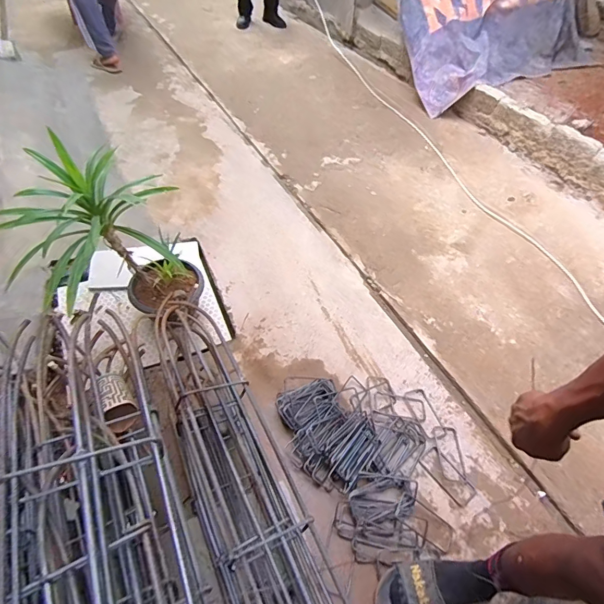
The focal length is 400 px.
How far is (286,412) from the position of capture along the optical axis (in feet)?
3.569

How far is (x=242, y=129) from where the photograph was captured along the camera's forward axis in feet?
7.504

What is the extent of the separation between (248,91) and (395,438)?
7.856 feet

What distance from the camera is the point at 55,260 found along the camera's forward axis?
1.446 m

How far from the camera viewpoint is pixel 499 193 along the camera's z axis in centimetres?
194.3

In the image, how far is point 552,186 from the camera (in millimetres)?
2003

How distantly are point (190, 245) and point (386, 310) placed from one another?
0.791m

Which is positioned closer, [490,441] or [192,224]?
[490,441]

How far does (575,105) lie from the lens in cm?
226.9

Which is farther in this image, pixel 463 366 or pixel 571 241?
pixel 571 241

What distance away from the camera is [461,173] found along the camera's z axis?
6.660 feet

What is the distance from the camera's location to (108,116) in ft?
7.607

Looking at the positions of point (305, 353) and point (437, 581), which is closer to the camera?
point (437, 581)

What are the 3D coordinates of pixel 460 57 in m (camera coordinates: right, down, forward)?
(0.951, -1.466, 2.418)

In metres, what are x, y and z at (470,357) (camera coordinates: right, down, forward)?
(0.551, 0.180, 1.320)

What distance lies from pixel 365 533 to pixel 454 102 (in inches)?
93.10

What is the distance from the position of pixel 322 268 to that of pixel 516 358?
28.85 inches

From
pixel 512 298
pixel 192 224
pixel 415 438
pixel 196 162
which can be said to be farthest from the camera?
pixel 196 162

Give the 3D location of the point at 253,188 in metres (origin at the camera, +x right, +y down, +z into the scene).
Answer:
(-0.228, -0.533, 1.888)

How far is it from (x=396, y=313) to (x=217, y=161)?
1.239 meters

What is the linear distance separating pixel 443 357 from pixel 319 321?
0.420m

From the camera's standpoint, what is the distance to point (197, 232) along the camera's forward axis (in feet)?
5.408

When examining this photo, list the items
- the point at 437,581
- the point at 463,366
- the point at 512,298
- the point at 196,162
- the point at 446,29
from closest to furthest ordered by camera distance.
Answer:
the point at 437,581 → the point at 463,366 → the point at 512,298 → the point at 196,162 → the point at 446,29
